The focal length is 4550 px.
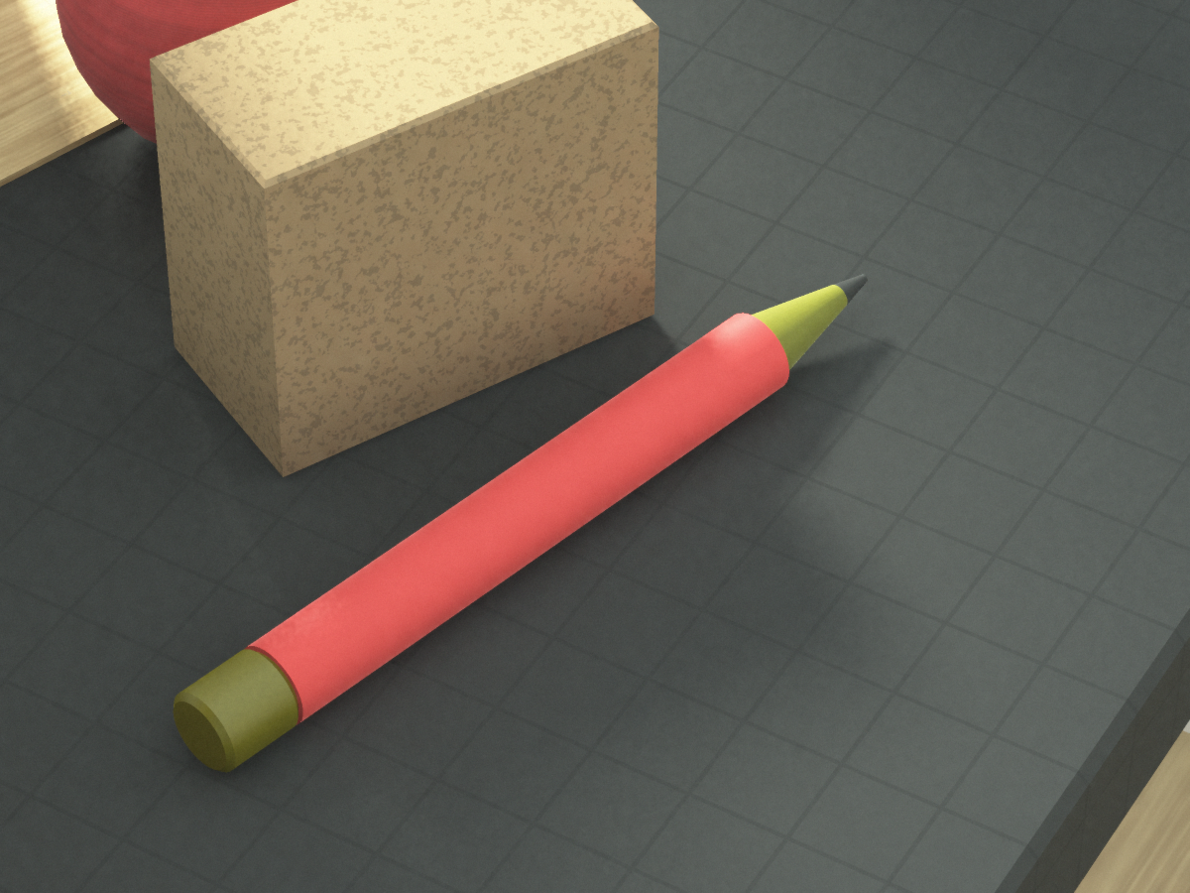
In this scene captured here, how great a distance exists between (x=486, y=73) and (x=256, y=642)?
9.5cm

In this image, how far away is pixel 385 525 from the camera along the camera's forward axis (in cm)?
72.2

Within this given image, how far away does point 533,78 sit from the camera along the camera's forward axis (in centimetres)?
70.4

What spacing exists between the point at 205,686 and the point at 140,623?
0.104 ft

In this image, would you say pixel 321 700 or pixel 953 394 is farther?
pixel 953 394

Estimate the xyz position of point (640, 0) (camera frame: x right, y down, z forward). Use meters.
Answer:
(0.008, -0.080, 0.815)

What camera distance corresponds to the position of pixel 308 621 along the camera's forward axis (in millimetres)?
688

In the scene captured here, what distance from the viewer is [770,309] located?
74.1 cm

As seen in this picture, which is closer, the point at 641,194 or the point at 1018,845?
the point at 1018,845

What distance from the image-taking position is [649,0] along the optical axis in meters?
0.815

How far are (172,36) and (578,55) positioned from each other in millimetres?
76

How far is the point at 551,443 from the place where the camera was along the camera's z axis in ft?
2.352

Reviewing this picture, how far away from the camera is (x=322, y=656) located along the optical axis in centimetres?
68.5

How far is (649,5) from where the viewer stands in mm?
814

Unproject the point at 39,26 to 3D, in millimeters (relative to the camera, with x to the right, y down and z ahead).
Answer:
(-99, -75, 808)

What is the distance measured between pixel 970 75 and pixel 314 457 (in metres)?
0.148
